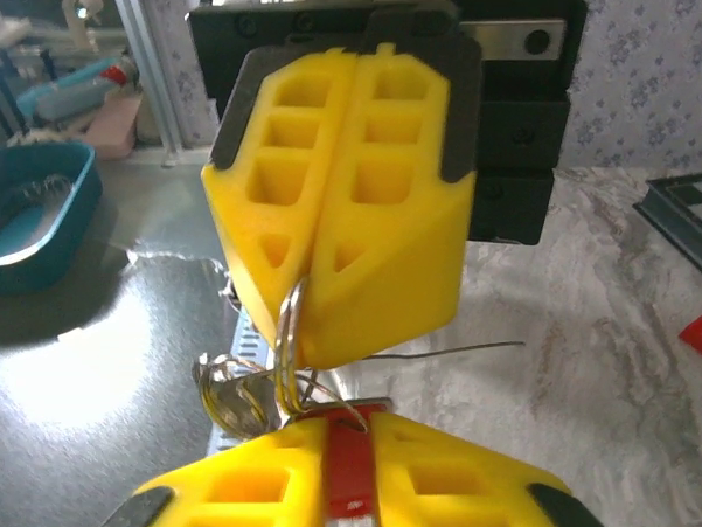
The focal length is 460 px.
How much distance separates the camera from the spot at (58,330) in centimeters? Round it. around 49 centimetres
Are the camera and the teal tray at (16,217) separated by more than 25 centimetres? yes
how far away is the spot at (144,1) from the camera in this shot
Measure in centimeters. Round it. around 61 centimetres
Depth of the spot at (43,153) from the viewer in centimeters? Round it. around 65 centimetres
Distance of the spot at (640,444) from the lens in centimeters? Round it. around 40 centimetres
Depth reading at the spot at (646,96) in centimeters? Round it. around 69 centimetres
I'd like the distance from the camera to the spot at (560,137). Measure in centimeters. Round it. around 13 centimetres
